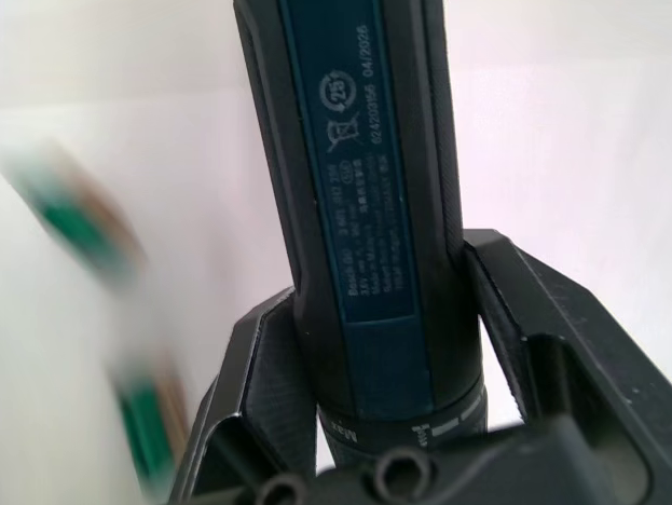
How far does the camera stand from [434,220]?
6.8cm

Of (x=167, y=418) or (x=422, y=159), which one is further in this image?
(x=167, y=418)

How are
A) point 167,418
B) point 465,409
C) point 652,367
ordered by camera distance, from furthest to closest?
point 167,418
point 465,409
point 652,367

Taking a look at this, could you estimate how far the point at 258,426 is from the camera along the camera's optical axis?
0.208ft

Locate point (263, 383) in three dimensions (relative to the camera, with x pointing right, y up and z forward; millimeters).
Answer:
(-12, -21, 69)

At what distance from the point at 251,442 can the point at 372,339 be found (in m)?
0.025

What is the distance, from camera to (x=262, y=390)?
0.068m

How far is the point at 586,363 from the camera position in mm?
55

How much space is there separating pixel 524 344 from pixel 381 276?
2.3 cm

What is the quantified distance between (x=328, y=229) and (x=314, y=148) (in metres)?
0.013

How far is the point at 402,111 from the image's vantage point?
63 millimetres

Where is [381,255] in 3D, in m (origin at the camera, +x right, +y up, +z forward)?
(0.007, 0.000, 0.068)

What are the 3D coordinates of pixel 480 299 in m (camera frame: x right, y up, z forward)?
(0.024, -0.008, 0.071)

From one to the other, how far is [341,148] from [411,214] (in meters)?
0.015

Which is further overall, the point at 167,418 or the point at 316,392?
the point at 167,418

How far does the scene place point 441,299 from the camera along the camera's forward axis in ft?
0.238

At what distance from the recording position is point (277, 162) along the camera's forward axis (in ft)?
0.222

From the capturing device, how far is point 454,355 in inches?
3.00

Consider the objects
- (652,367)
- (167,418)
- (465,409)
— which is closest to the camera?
(652,367)

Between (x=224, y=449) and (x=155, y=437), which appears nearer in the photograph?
(x=224, y=449)

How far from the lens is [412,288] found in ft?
0.231

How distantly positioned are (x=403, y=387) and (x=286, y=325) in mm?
25

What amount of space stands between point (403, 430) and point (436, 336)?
1.9cm
